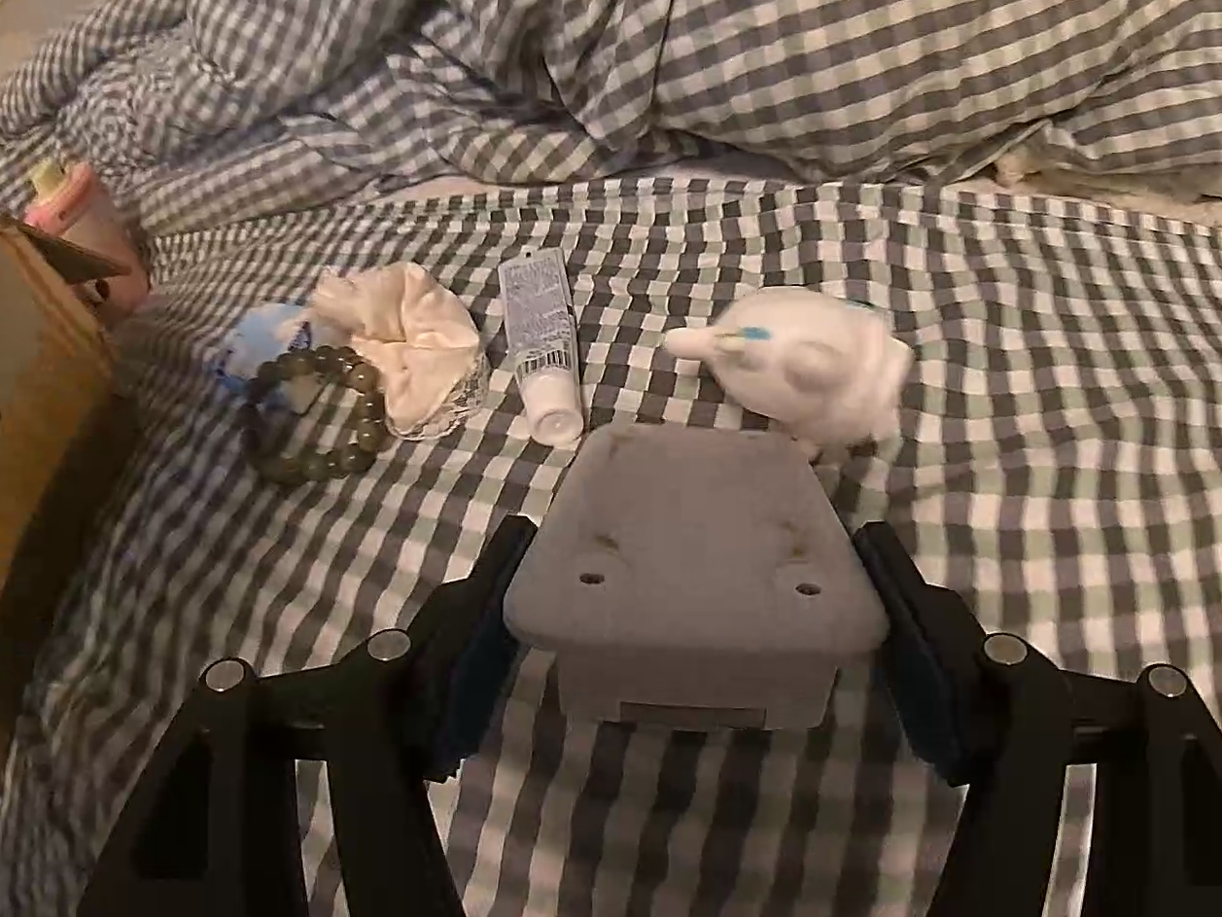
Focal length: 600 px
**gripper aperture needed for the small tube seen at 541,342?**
1 inch.

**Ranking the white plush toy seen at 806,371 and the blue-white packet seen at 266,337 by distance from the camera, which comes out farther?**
The blue-white packet.

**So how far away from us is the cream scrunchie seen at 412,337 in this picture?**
9 inches.

